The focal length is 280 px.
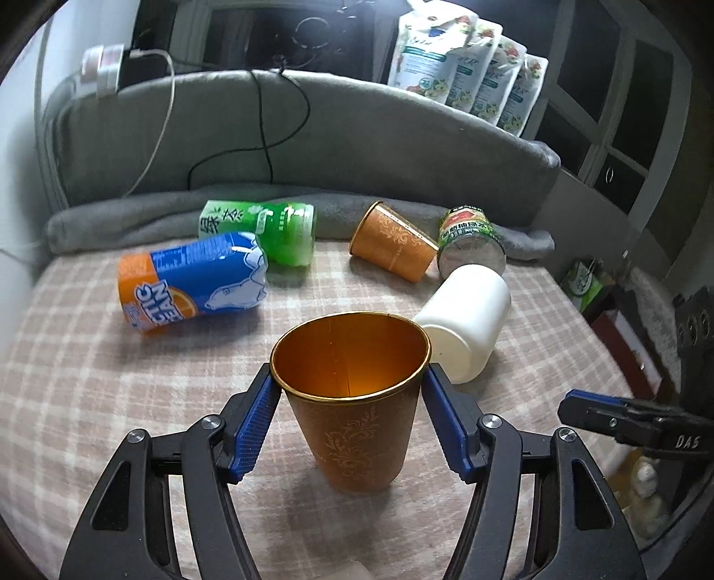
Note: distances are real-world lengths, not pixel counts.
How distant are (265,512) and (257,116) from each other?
358 mm

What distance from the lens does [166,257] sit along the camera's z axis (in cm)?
17.3

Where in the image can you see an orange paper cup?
(353, 393)

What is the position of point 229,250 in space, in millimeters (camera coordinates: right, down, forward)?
(-92, -35, 191)

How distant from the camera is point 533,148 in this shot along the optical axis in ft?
1.11

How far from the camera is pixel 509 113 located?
392 mm

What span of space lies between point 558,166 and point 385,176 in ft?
1.12

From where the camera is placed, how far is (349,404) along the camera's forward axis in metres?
0.09

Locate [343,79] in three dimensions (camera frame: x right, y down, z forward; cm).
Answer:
(-1.0, -25.1, 24.5)

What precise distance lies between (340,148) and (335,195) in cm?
6.0

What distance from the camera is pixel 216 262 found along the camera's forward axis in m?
0.18

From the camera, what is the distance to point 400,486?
151 millimetres

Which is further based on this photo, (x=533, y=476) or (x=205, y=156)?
(x=205, y=156)

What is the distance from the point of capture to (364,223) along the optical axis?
0.28 m

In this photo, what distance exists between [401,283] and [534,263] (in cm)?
31.1

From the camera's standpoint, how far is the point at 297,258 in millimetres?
260

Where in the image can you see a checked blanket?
(89,402)

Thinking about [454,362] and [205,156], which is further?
[205,156]

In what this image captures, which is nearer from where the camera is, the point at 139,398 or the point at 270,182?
the point at 139,398
